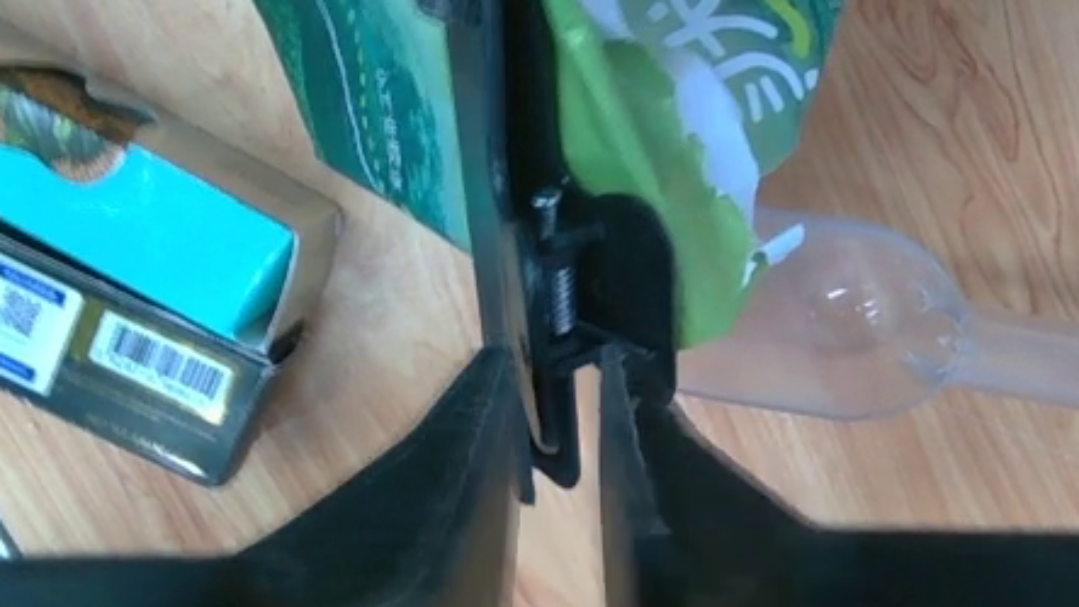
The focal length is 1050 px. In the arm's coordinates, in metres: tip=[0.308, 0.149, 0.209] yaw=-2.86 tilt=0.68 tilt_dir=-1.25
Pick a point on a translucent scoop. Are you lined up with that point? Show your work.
Translucent scoop: at (863, 331)
Going straight down, the gripper lands at: (553, 354)
Error right in the image ~ 0.089 m
Error up in the image ~ -0.045 m (measured parallel to the ground, though from here the point appears above the landing spot)
Image right, in the arm's axes = (cos(yaw), sin(yaw)) = (cos(-2.86), sin(-2.86)) = (-0.961, -0.278)
Image up, in the arm's axes = (-sin(yaw), cos(yaw)) = (0.278, -0.961)
Move = error right * image right + error up * image up = 0.089 * (-0.961, -0.278) + (-0.045) * (0.278, -0.961) = (-0.098, 0.019) m
Target = tip + move = (0.308, 0.149) + (-0.098, 0.019) = (0.210, 0.168) m
Distance to move = sqrt((-0.098)**2 + 0.019**2) = 0.100 m
Lined up (within 0.02 m)? 0.100 >= 0.02, so no
